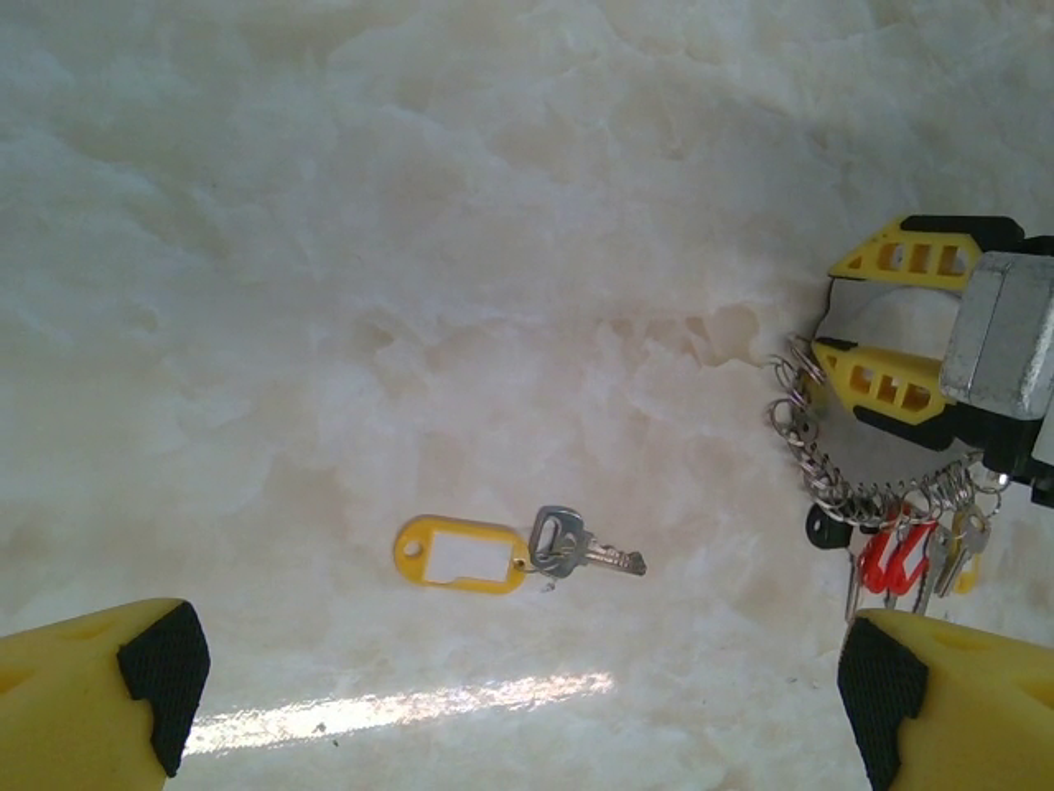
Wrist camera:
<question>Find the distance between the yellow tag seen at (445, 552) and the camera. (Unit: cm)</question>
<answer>22.0 cm</answer>
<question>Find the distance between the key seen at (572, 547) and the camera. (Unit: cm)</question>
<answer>24.2 cm</answer>
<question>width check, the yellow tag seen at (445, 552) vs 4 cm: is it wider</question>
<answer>no</answer>
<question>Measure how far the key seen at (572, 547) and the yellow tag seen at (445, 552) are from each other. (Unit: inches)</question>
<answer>2.0 in</answer>
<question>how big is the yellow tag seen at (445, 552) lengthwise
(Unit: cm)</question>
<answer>4.8 cm</answer>
